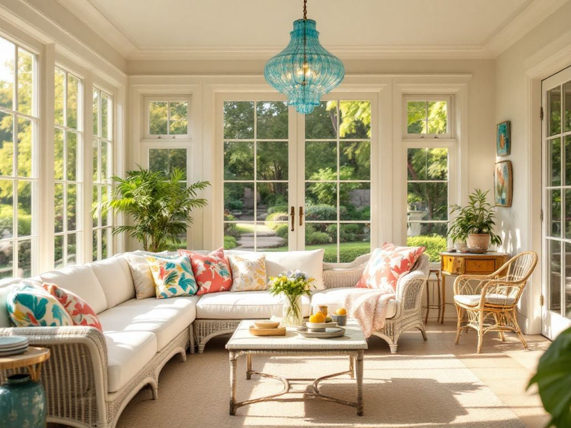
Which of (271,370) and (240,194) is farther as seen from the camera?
(240,194)

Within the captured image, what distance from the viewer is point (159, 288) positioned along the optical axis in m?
5.28

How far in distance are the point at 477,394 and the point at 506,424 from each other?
55 centimetres

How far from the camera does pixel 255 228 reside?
266 inches

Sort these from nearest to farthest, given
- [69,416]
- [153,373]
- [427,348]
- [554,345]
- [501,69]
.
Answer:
1. [554,345]
2. [69,416]
3. [153,373]
4. [427,348]
5. [501,69]

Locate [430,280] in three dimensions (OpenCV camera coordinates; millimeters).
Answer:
(1599, 736, 6534)

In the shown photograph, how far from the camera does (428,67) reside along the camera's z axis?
6.55 meters

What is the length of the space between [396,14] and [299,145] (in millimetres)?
1916

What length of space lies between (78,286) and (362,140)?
365cm

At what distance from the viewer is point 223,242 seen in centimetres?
679

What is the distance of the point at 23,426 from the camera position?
105 inches

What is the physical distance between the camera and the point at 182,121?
680 cm

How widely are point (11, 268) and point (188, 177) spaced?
269 cm

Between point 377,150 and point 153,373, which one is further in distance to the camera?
point 377,150

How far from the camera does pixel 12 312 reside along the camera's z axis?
10.4 feet

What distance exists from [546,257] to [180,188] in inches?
147

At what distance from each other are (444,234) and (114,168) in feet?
12.2

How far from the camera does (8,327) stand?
10.3 feet

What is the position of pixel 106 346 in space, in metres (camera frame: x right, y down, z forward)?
(-0.95, 0.71, 3.16)

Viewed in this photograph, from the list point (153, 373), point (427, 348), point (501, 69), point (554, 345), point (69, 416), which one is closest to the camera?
point (554, 345)

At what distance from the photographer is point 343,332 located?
3796mm

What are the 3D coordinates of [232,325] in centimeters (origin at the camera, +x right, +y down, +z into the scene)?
(-46, 96, 513)

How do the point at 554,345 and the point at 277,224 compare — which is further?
the point at 277,224
